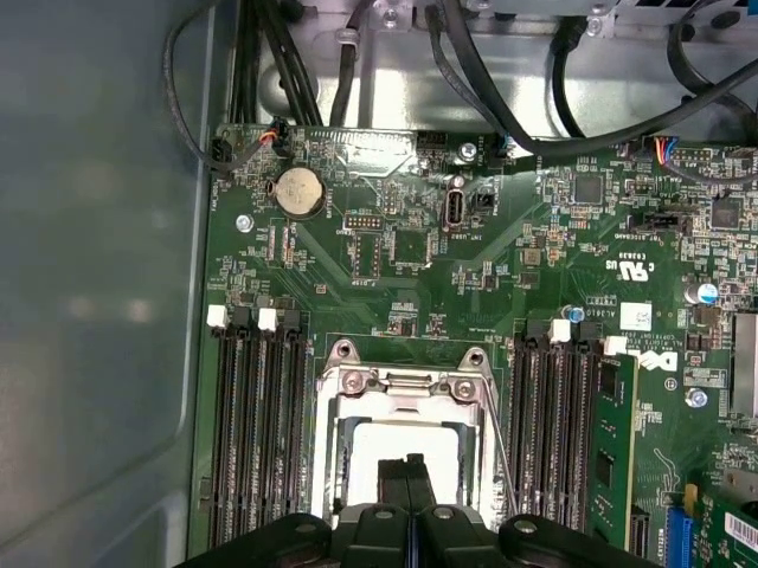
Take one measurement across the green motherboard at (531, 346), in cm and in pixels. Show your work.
Real span ≈ 22.4 cm
Endpoints: (203, 340), (734, 350)
Span in the image = √((734 - 203)² + (350 - 340)²) = 531 px
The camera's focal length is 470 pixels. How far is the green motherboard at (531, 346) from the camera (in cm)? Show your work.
Depth = focal length · real span / span in the image = 470 · 22.4 / 531 = 19.8 cm
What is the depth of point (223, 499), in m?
0.198
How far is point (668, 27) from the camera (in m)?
0.215
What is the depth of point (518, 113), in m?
0.215
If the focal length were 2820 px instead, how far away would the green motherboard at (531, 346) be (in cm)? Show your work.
Depth = focal length · real span / span in the image = 2820 · 22.4 / 531 = 119.0 cm
